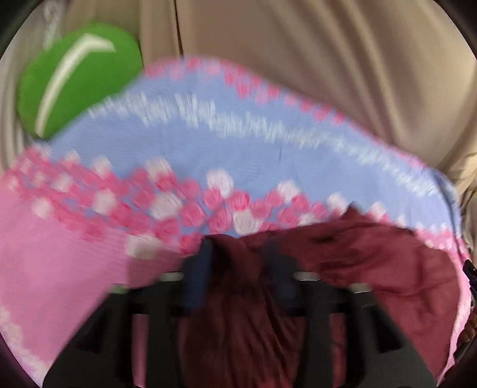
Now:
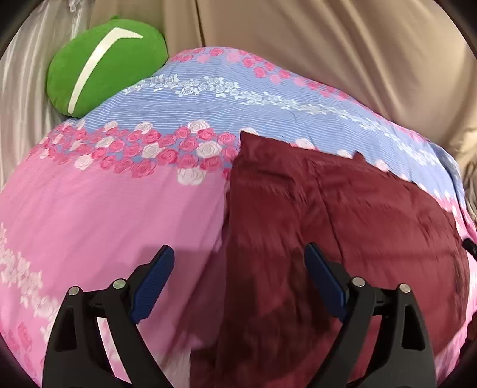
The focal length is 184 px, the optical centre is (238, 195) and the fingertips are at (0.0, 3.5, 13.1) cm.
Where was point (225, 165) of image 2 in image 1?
[183, 232]
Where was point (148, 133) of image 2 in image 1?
[104, 175]
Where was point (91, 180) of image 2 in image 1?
[45, 234]
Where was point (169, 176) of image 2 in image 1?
[119, 246]
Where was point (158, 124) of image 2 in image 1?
[117, 162]
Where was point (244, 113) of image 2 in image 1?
[216, 149]
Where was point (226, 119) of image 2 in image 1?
[193, 158]
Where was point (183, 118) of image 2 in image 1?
[142, 155]
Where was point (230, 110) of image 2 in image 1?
[200, 145]
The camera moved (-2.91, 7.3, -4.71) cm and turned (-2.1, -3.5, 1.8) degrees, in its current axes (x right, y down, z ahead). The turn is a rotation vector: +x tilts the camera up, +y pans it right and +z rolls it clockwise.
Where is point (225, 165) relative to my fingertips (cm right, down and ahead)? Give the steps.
In image 1: (183, 232)
Lens distortion: small
With the camera's turn undone = (183, 232) rotated by (2.1, 3.5, -1.8) degrees = (196, 226)
Parallax in y = 226 − 165 = 61 px
Pixels from centre = 226 − 195 = 31 px
Depth = (focal length × move down − pixels from centre × move ahead) / parallax = (184 × 7.3 − 31 × (-4.71)) / 61 = (1343.2 − (-146.01)) / 61 = 1489.21 / 61 = 24.4 cm
Right of the camera = (x − centre x) × depth / focal length = (225 − 238) × 24.4 / 184 = -1.7 cm
Down from the camera = (y − centre y) × depth / focal length = (165 − 195) × 24.4 / 184 = -4.0 cm
From the fingertips = (right, down, depth) − fingertips = (-1.7, -4.0, 24.4) − (0.0, 3.5, 13.1) = (-1.7, -7.5, 11.3) cm
Between the fingers? no
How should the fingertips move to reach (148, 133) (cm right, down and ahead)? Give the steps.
In image 1: (104, 175)
Lens distortion: too large to triangulate
Depth by eye ≈ 26.5 cm
Right of the camera ≈ -14.8 cm
Down from the camera ≈ -10.3 cm
From the fingertips = (right, down, depth) − fingertips = (-14.8, -10.3, 26.5) − (0.0, 3.5, 13.1) = (-14.8, -13.8, 13.4) cm
Between the fingers? no
